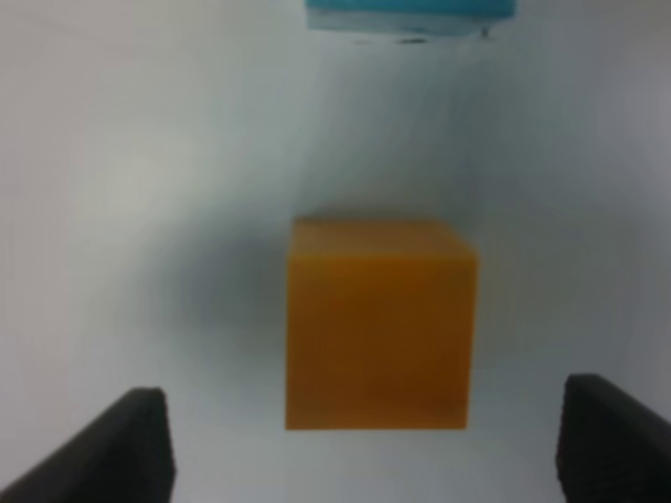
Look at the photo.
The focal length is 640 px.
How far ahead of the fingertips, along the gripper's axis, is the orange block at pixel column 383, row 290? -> About 1.8 centimeters.
